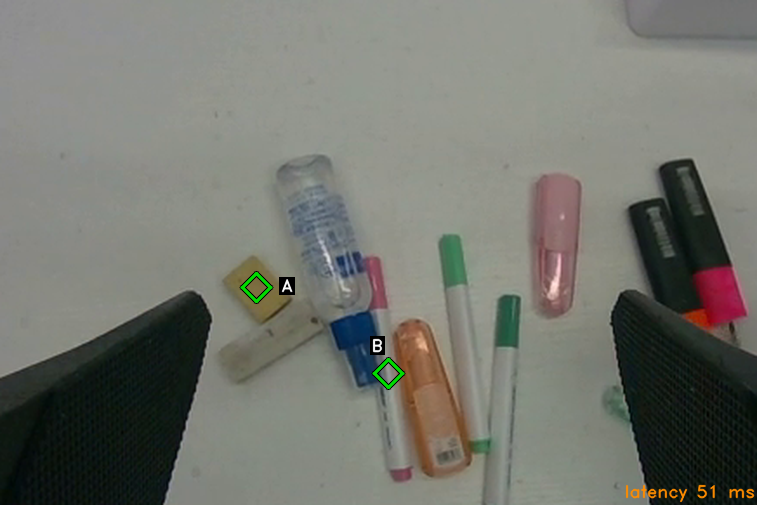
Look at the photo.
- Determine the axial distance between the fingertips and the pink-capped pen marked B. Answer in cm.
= 10.6
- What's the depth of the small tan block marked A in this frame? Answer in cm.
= 36.5
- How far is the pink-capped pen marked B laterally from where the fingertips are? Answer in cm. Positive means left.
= 1.9
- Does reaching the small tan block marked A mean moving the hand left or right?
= left
